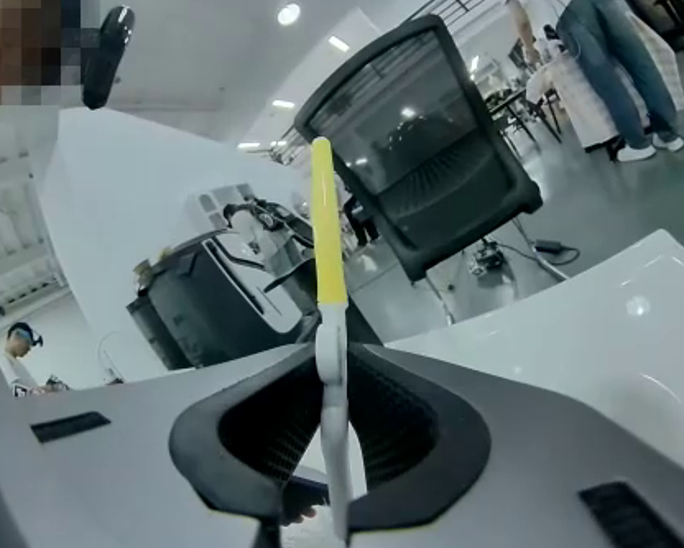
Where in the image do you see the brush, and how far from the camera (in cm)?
(328, 241), 11.6 cm

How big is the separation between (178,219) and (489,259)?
2795 mm

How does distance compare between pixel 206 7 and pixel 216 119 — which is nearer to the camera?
pixel 206 7

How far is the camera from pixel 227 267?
1422mm

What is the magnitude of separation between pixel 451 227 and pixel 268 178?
3852 mm

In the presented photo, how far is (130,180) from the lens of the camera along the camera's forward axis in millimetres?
2005

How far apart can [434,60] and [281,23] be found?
5766mm

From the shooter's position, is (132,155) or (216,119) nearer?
(132,155)

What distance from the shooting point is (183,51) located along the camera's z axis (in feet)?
9.880

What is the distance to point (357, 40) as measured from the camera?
13.390 feet

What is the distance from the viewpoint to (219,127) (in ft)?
17.658

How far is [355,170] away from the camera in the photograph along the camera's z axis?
667 millimetres

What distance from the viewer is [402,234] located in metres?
0.730

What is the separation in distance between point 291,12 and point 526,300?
6.117 meters

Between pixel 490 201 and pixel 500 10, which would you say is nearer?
pixel 490 201

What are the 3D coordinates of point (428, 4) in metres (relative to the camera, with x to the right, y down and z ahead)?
(1.815, -5.323, 2.997)

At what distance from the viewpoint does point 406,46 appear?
1.391 feet

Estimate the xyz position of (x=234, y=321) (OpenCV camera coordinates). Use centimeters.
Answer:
(-60.0, 28.3, 135.5)
